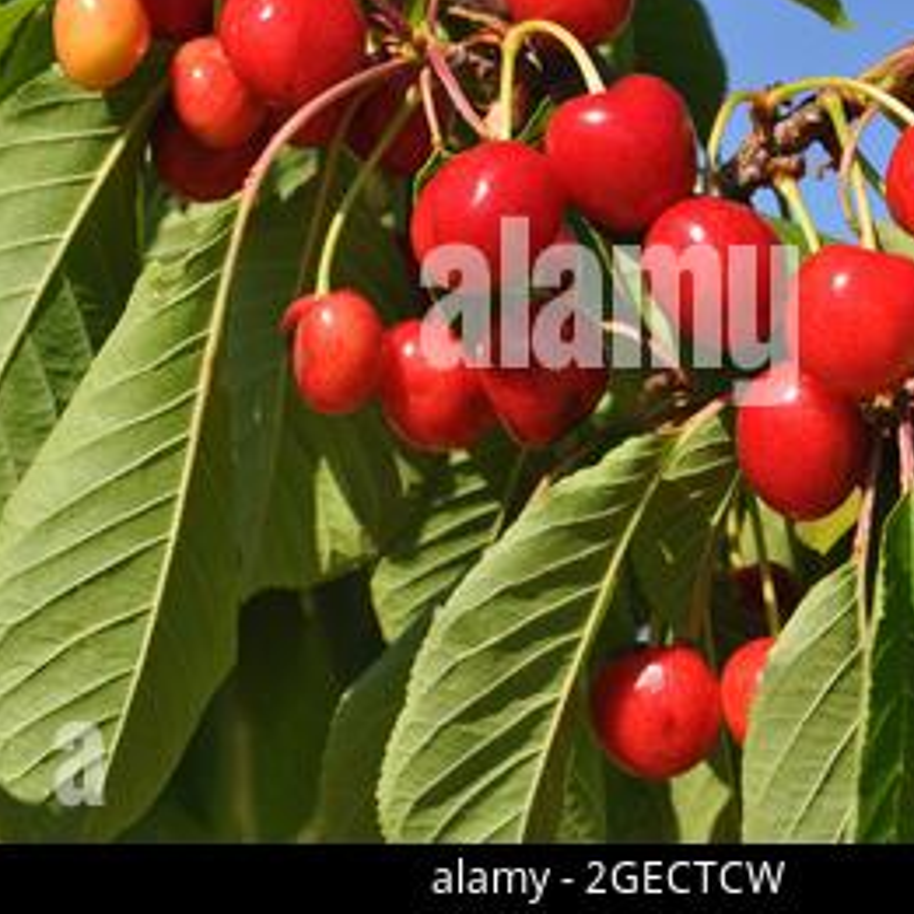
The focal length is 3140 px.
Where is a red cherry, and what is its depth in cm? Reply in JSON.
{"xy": [716, 271], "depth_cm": 44.5}
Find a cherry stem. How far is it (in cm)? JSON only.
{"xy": [856, 166], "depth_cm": 47.1}
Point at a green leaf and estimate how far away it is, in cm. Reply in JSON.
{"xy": [120, 548], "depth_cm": 49.7}
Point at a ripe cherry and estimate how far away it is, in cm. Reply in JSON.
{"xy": [625, 152], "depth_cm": 46.2}
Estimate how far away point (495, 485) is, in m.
0.56
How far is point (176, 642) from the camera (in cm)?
50.0
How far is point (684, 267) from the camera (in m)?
0.45
